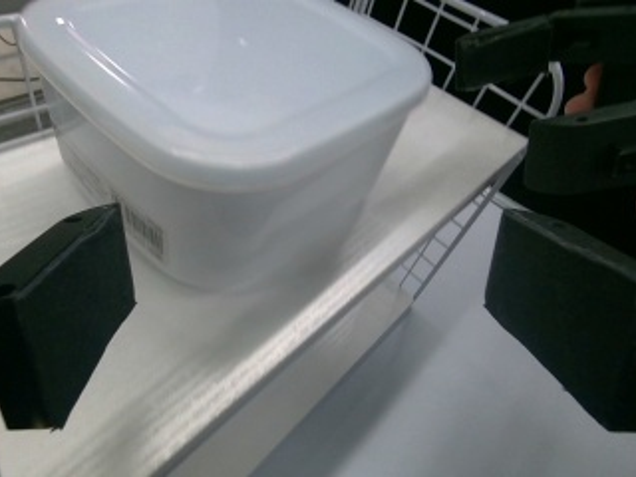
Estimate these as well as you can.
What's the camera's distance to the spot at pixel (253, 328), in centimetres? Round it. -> about 15 cm
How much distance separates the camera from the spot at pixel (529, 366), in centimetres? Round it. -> about 42 cm
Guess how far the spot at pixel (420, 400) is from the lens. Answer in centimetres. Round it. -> about 37 cm
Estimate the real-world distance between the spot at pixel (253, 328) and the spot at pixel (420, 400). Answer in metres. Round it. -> about 0.26 m
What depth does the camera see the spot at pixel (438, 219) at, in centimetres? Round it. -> about 21 cm
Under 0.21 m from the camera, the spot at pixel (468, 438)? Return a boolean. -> false
